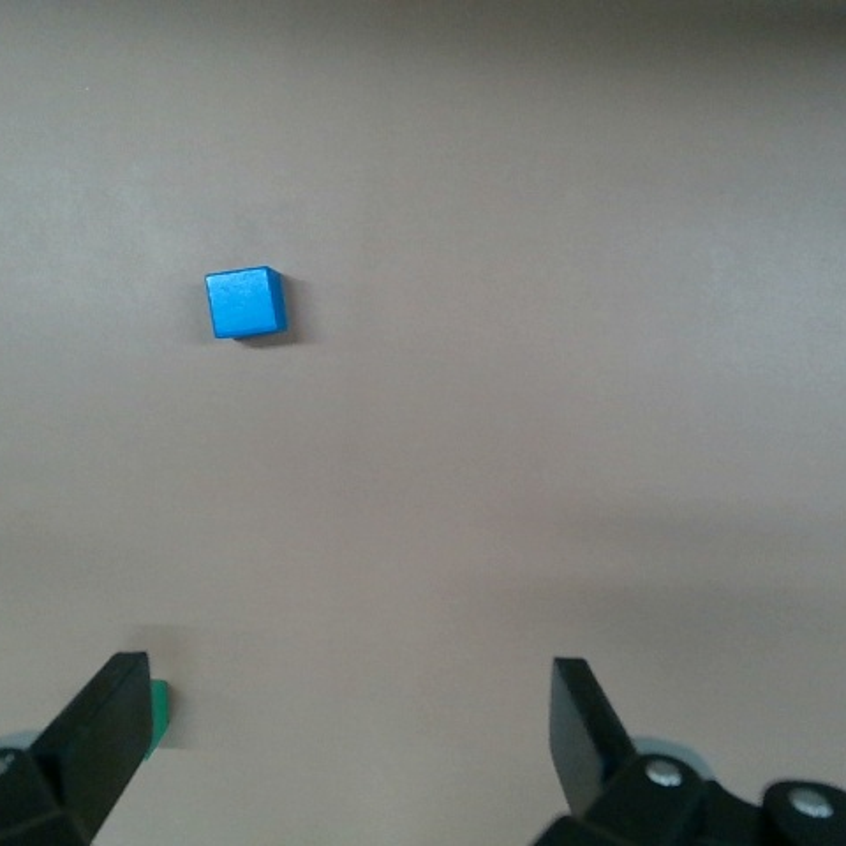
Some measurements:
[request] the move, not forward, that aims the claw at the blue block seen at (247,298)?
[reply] left: 10.5 centimetres, then up: 11.5 centimetres
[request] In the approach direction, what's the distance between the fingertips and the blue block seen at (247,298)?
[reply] 37.6 centimetres
